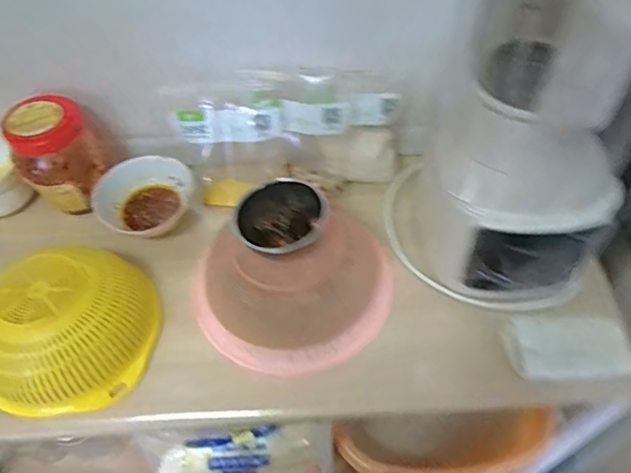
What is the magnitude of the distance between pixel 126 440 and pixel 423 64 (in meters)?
0.72

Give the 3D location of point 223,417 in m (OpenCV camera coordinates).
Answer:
(-0.103, 0.205, 0.595)

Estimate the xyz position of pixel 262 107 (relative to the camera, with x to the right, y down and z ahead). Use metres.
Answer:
(-0.069, -0.169, 0.683)

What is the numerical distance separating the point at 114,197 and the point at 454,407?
1.794 ft

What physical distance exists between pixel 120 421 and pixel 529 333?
47.8 cm

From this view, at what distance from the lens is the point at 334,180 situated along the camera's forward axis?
30.08 inches

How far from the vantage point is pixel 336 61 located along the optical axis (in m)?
0.74

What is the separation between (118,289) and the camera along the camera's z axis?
0.61 metres

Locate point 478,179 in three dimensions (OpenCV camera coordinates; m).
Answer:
(0.172, -0.060, 0.541)

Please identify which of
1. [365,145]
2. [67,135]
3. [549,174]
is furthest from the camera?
[365,145]

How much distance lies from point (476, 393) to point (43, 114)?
25.11 inches

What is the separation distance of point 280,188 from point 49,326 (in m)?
0.29

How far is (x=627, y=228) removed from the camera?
653mm

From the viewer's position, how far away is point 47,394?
571mm

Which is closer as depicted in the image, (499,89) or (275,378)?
(499,89)

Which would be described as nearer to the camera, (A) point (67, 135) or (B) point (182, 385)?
(B) point (182, 385)

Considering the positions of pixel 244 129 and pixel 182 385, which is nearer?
pixel 182 385

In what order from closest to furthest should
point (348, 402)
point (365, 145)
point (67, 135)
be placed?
1. point (348, 402)
2. point (67, 135)
3. point (365, 145)

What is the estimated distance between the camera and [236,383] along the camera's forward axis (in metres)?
0.60

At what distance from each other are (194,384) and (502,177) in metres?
0.41

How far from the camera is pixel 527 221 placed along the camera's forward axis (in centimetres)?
52.3

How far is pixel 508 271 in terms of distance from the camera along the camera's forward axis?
0.59 metres

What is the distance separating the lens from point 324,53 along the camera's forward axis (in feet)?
2.41
